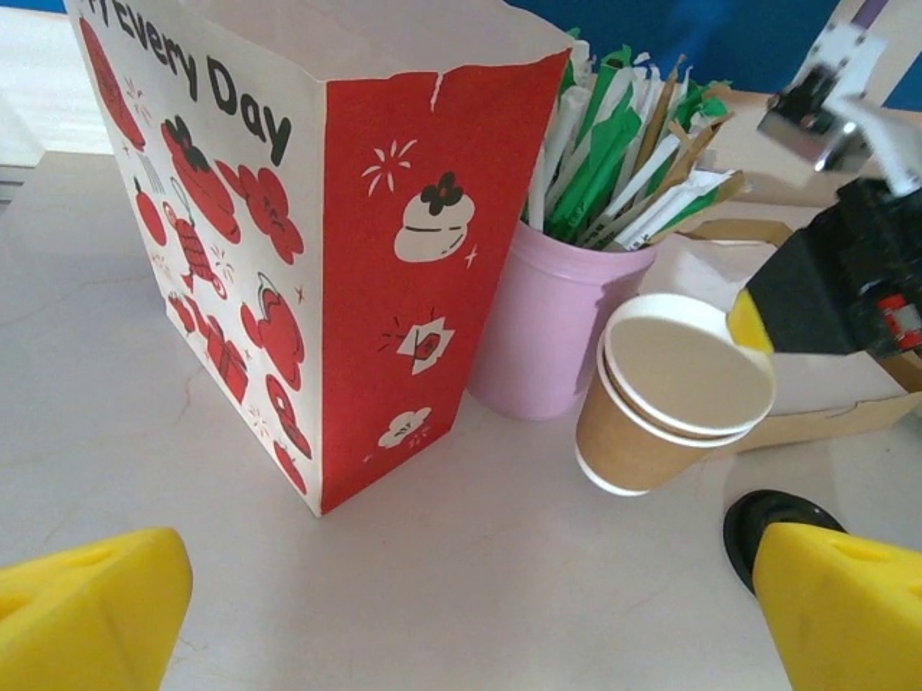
A curtain is lowered over the photo from its top edge. Which of the black lid or the pink cup gets covered first?

the pink cup

If you nudge a selection box from the black lid to the pink cup on this image using arrow keys, do you press right or left?

left

Which way in the image should the black lid be dragged so it ends up nearer the pink cup, right or left?

left

If a banner gradually covered the image from the top down, which of the pink cup or the black lid would be hidden first?

the pink cup

